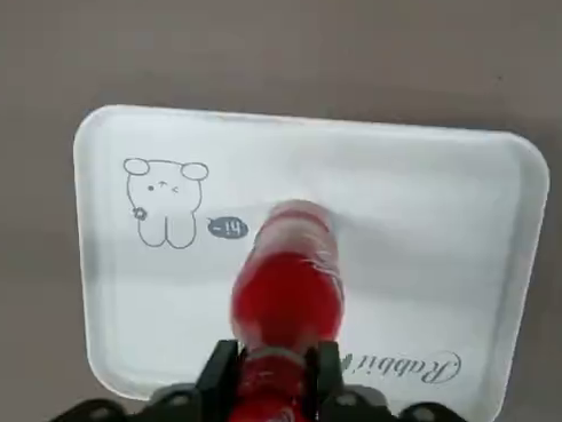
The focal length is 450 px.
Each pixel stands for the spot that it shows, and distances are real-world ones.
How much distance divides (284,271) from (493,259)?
17.1 cm

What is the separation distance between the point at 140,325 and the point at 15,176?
140 millimetres

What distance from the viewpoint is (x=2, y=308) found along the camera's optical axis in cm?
35.5

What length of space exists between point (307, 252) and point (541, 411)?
0.805 ft

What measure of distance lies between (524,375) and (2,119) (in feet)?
1.35

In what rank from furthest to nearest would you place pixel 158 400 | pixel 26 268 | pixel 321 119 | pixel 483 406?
pixel 26 268 > pixel 483 406 > pixel 321 119 > pixel 158 400

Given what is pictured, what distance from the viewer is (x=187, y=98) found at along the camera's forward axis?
0.30 m

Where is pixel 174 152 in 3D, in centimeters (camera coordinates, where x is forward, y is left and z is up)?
(30.4, 7.1, 3.9)

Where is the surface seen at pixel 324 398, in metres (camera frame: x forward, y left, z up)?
(0.112, -0.011, -0.048)

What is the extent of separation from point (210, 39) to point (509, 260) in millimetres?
243

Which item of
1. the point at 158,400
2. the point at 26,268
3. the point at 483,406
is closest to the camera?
the point at 158,400

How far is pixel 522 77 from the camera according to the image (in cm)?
26.4

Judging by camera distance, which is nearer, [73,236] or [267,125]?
[267,125]

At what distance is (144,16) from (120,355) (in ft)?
0.81

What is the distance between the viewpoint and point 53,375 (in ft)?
1.20

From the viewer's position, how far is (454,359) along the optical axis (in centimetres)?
31.1

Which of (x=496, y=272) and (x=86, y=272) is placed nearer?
(x=496, y=272)

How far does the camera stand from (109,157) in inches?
12.25

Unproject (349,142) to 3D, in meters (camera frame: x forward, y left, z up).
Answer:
(0.285, -0.044, 0.044)

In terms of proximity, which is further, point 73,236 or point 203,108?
point 73,236

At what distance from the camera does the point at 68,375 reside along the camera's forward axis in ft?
1.19

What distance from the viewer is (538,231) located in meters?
0.28

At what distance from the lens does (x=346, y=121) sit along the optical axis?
0.932ft
